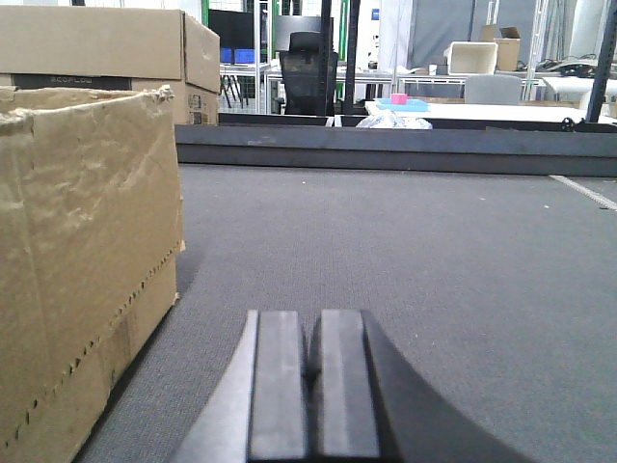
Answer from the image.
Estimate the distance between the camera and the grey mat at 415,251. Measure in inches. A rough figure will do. 23
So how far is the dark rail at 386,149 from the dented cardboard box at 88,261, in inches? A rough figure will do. 36
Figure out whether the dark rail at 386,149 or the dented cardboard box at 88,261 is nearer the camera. dented cardboard box
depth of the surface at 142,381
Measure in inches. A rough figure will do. 14
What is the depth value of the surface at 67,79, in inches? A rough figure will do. 43
